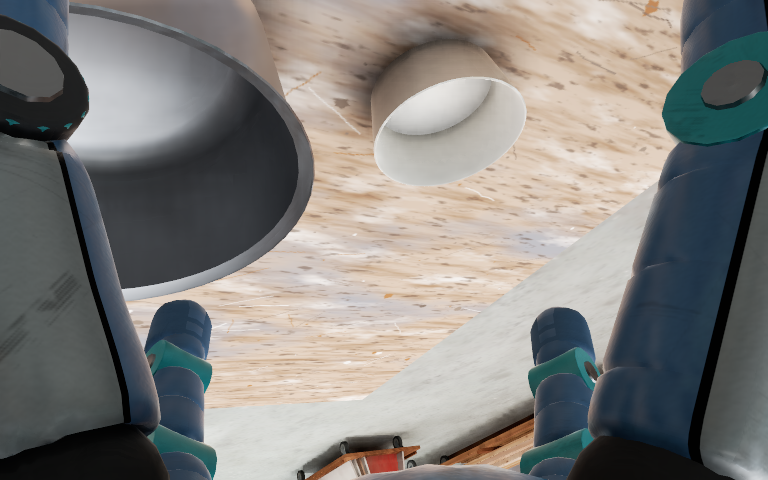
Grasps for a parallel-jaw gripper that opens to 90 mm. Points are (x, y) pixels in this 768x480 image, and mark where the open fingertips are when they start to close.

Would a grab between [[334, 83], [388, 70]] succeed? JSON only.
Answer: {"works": false, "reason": "finger_hits_object"}

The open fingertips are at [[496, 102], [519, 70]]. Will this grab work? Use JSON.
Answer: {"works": false, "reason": "finger_hits_object"}

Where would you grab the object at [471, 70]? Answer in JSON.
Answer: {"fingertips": [[475, 100], [535, 91]]}

